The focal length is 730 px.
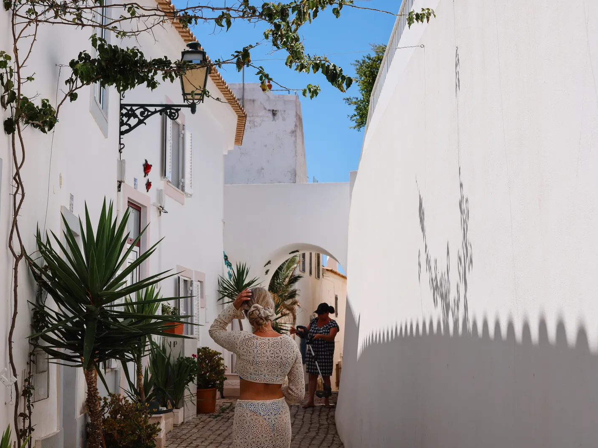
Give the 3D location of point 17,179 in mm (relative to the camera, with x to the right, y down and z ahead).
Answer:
(-1891, -297, 4851)

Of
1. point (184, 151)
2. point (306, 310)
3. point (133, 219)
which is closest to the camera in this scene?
point (133, 219)

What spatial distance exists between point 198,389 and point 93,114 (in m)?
6.12

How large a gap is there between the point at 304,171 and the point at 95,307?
79.7ft

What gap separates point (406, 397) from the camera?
18.1 feet

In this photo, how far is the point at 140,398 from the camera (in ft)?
29.5

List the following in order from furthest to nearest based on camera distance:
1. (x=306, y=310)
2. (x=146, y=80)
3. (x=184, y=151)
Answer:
(x=306, y=310) → (x=184, y=151) → (x=146, y=80)

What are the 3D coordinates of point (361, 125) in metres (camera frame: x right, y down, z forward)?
(1.63, -2.56, 18.92)

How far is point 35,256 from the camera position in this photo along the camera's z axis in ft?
17.7

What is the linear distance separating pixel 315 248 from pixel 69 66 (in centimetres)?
1384

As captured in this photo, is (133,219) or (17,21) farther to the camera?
(133,219)

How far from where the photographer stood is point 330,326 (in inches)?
493

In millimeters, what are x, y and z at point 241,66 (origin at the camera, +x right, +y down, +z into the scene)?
(-399, -1084, 4990)

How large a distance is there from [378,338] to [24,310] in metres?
3.76

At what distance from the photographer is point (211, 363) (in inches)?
493

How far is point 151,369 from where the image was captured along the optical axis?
388 inches

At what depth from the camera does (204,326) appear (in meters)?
14.4

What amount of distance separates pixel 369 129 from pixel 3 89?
6445 mm

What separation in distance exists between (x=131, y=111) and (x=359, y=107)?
10907mm

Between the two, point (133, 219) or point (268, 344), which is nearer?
point (268, 344)

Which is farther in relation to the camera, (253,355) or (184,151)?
(184,151)

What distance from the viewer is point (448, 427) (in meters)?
4.10

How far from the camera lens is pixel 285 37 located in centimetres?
475
